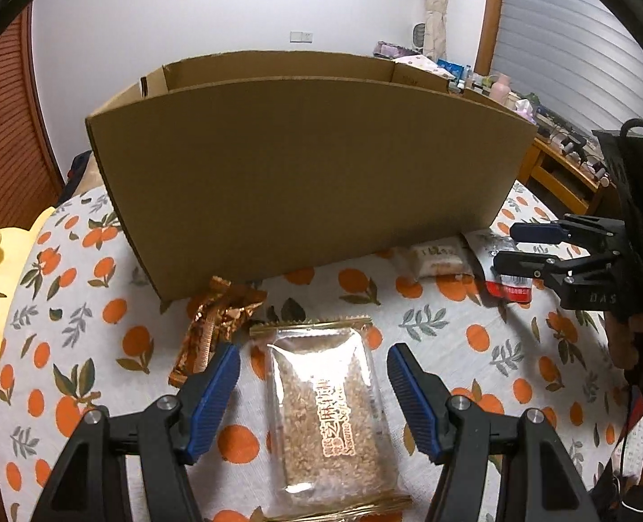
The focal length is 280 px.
Operator: What is the direct line distance between the orange-print tablecloth @ (473, 337) and the cardboard box @ (308, 170)?
[1] 14.5 centimetres
[2] 6.3 centimetres
[3] 9.5 centimetres
Robot: 1
Operator: In terms of depth, which comes first from the camera: the cardboard box @ (308, 170) or the orange-print tablecloth @ (473, 337)?
[1] the orange-print tablecloth
[2] the cardboard box
Robot: 2
Operator: Now determine: point (284, 109) or the crumpled gold wrapper snack @ (213, 328), which is farther from the camera?
[1] point (284, 109)
[2] the crumpled gold wrapper snack @ (213, 328)
Robot: 2
Operator: How do point (429, 83) and point (481, 70) compare, which is closer to the camera?
[1] point (481, 70)
[2] point (429, 83)
Robot: 2
Operator: From the camera, how far is point (301, 231)?
[1] 15.5 centimetres
[2] 32.2 centimetres
Robot: 1
